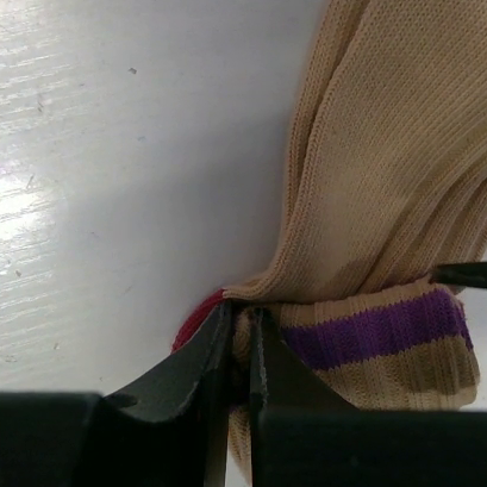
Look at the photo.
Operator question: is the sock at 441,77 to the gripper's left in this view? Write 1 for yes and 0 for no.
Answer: 0
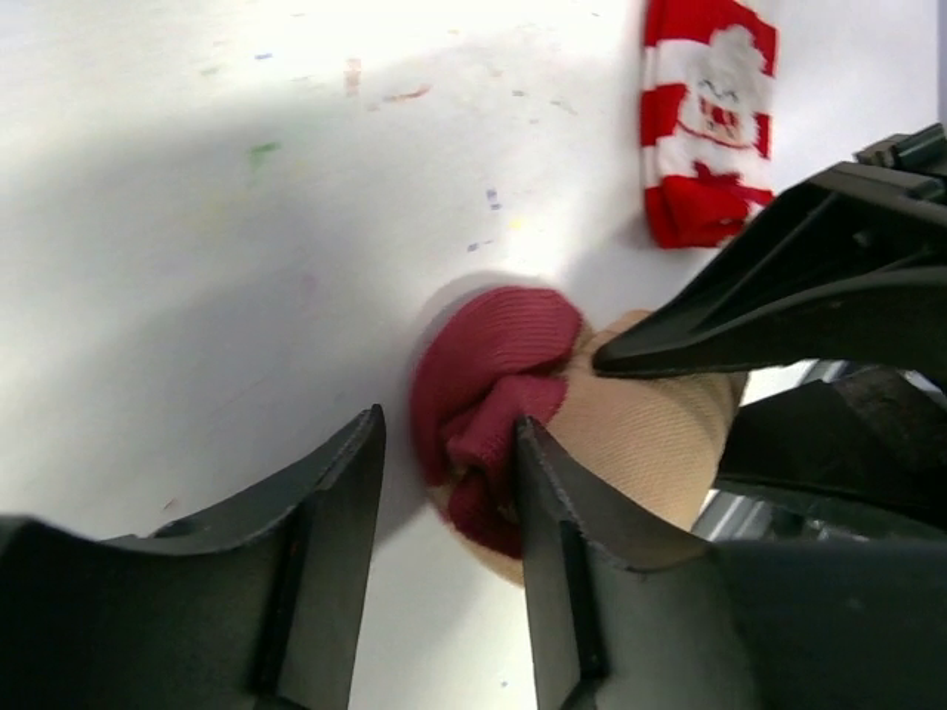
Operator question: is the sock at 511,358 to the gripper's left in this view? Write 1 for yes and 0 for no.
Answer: 0
